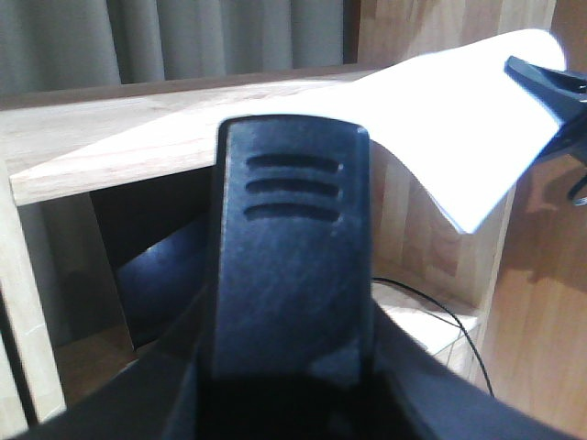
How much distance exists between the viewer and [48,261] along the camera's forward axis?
628 mm

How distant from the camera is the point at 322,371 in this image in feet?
0.27

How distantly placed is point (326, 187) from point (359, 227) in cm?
1.1

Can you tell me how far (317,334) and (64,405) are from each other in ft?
1.00

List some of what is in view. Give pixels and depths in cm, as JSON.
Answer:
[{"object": "black stapler", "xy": [293, 258], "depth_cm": 8.9}]

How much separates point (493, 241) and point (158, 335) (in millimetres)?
482

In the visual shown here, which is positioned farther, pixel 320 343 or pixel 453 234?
pixel 453 234

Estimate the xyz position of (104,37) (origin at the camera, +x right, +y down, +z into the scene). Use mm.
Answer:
(-227, -206, 579)

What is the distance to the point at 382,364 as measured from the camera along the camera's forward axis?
76 mm

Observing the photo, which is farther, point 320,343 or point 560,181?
point 560,181

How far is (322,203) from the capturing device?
92 mm

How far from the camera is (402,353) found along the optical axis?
0.259 feet

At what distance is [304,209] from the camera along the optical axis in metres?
0.09

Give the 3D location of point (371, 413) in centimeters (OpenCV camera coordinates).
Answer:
(1.5, 3.6, 7.6)

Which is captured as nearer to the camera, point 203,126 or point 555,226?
point 203,126

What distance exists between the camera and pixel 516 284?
2.145 feet

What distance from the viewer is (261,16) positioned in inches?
27.19

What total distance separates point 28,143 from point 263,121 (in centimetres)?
27.3
